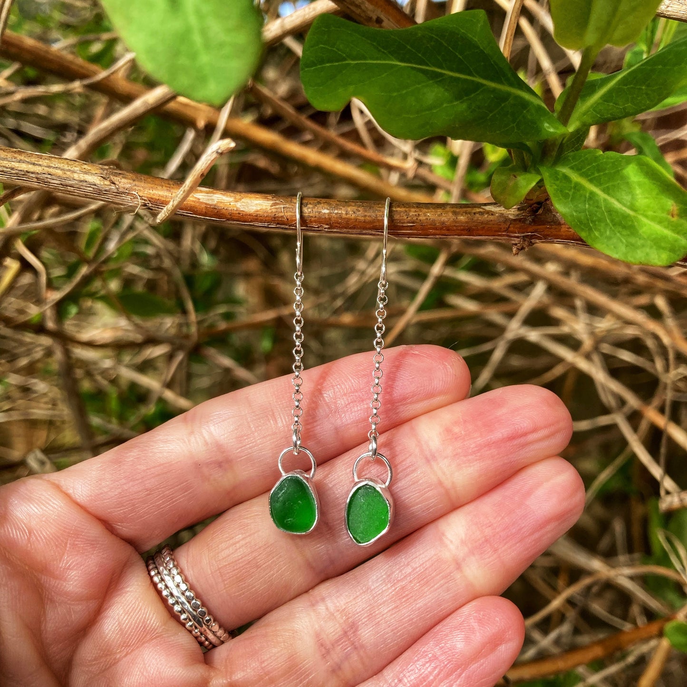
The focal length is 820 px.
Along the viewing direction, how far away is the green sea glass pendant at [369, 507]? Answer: Approximately 5.8 inches.
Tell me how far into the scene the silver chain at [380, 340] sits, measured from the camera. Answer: Approximately 5.9 inches.
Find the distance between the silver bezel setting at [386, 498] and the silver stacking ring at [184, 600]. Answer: Approximately 1.7 inches.
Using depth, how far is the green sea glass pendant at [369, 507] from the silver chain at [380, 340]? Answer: Approximately 1.2 inches.
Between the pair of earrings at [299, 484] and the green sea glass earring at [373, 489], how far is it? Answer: Approximately 0.5 inches.
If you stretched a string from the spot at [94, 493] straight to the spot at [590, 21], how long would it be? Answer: Approximately 4.4 inches.
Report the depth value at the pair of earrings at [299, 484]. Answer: Approximately 5.8 inches.
